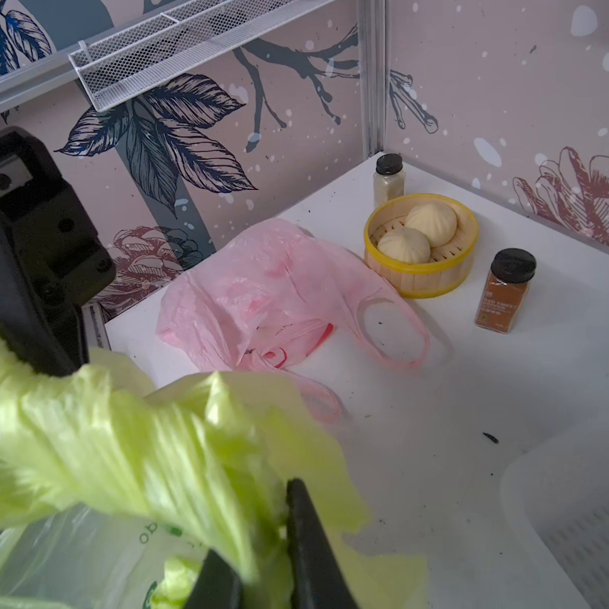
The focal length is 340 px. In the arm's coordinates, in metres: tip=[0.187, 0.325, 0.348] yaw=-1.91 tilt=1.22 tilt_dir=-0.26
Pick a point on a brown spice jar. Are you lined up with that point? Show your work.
Brown spice jar: pixel (507, 295)
Where the gripper would land if lowered vertically: (267, 496)
Offset right in the image ≈ 0.240 m
Offset up in the image ≈ 0.260 m
Image right, in the arm's axes = (cos(yaw), sin(yaw)) = (cos(-1.91), sin(-1.91)) = (-0.333, -0.943)
Image up, in the arm's axes = (-sin(yaw), cos(yaw)) = (0.943, -0.333)
Move = offset right * image right + offset up * image up = 0.240 * (-0.333, -0.943) + 0.260 * (0.943, -0.333) = (0.165, -0.313) m
Goal = tip + move = (0.187, 0.325) + (0.165, -0.313) = (0.352, 0.012) m
Length of the move = sqrt(0.165^2 + (-0.313)^2) = 0.354 m
Lined up (within 0.02 m)? 0.354 >= 0.02, so no
